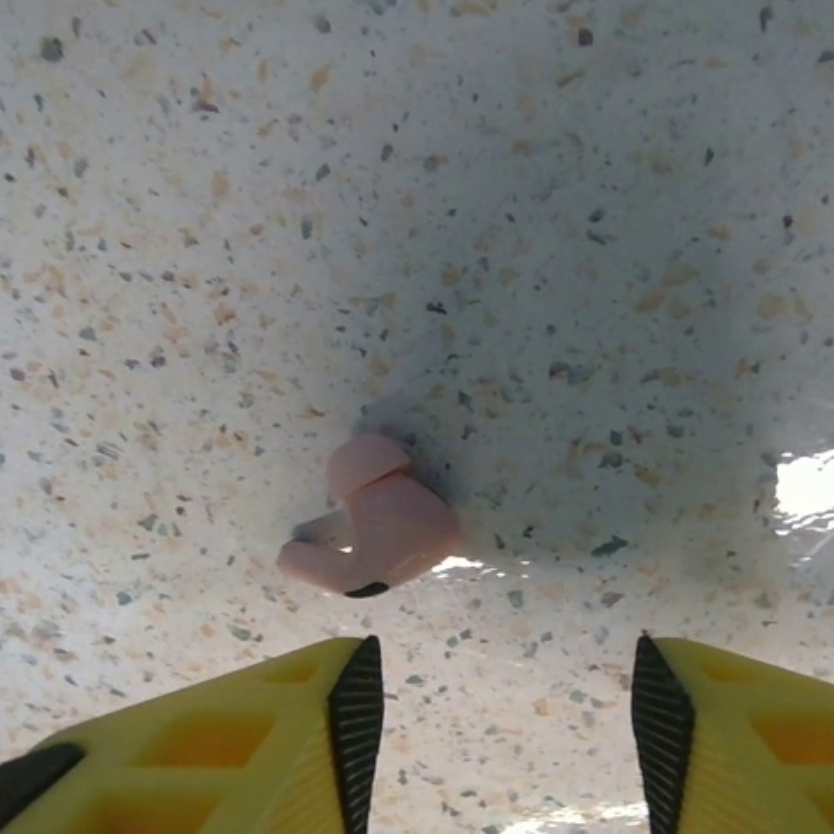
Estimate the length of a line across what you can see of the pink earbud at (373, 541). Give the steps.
Real size ≈ 2.1 cm
Edges: (345, 594), (410, 474)
Apparent size = sqrt((410 - 345)^2 + (594 - 474)^2) = 136 px
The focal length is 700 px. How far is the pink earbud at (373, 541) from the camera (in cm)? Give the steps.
Depth = focal length * real size / apparent size = 700 * 2.1 / 136 = 10.8 cm
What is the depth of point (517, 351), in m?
0.101
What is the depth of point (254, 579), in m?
0.120
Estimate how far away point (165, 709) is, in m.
0.070
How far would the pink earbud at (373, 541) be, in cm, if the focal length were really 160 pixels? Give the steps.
Depth = focal length * real size / apparent size = 160 * 2.1 / 136 = 2.5 cm
